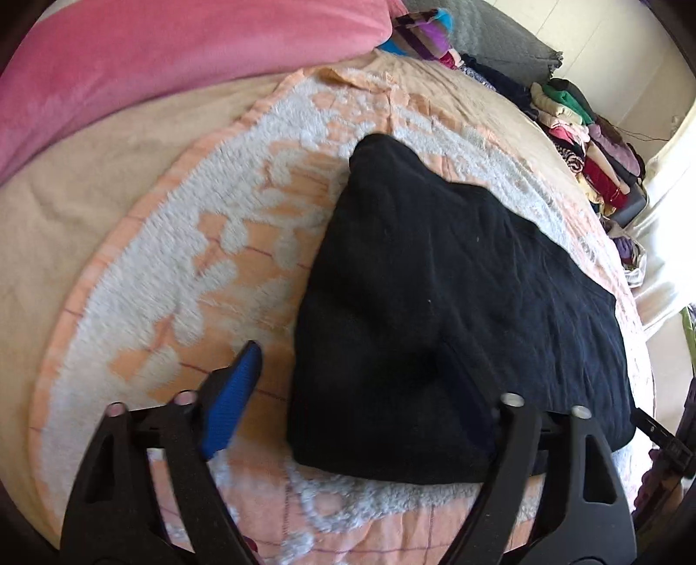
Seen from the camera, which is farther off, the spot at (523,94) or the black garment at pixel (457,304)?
The spot at (523,94).
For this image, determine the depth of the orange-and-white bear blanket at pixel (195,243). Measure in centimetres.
14.1 centimetres.
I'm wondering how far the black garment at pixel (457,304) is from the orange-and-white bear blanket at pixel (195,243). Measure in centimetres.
15.1 centimetres.
